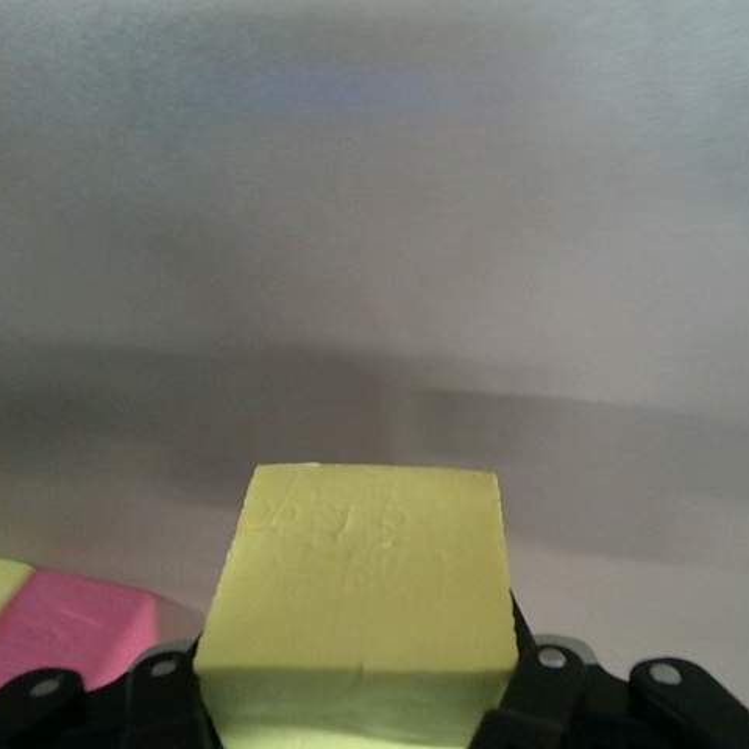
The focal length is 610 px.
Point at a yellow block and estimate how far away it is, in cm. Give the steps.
Location: (359, 631)
Edge pixels: (212, 606), (511, 606)
Span in the image = 511 − 212 = 299 px
True span ≈ 5.8 cm
Distance = focal length × true span ÷ span in the image = 610 × 5.8 ÷ 299 = 11.8 cm
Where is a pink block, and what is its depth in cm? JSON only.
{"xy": [86, 624], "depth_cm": 26.7}
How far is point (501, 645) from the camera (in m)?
0.11
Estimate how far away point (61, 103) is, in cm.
18.3
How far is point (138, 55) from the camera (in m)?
0.17
